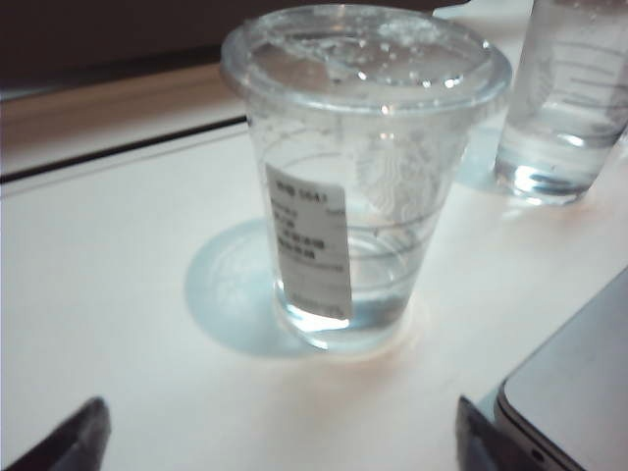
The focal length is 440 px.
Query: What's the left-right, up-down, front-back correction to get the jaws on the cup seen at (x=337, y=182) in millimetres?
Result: Right by 13 millimeters, up by 25 millimeters, forward by 70 millimeters.
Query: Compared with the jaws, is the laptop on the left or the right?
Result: Right.
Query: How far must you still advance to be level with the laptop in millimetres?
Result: 55 millimeters.
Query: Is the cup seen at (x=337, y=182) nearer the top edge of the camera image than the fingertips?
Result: Yes.
